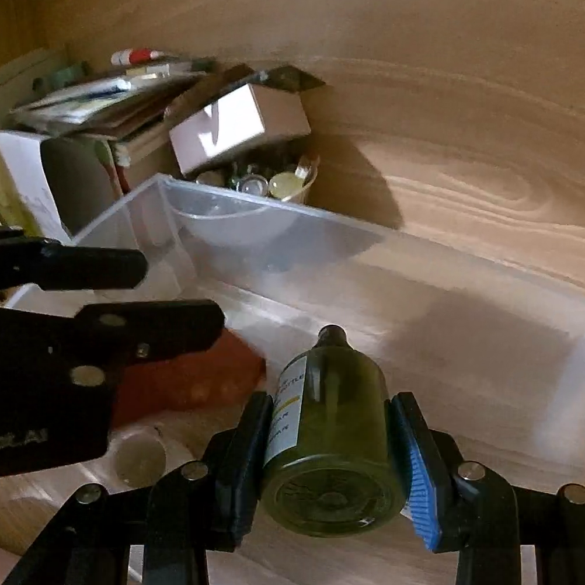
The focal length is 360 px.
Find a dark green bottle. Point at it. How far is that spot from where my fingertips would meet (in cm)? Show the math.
Where the fingertips would meet: at (331, 414), depth ≈ 12.9 cm
Dark green bottle: at (334, 479), depth ≈ 8.5 cm
Ahead = object depth - fingertip depth = 8.5 - 12.9 = -4.4 cm
Right of the fingertips ≈ 0.0 cm
Down from the fingertips ≈ 0.5 cm
Straight-line distance = √(ahead² + right² + down²) = √((-4.4)² + 0.0² + 0.5²) = 4.4 cm
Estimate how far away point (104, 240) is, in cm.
17.0
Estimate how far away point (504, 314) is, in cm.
15.6
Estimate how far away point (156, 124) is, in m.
0.201
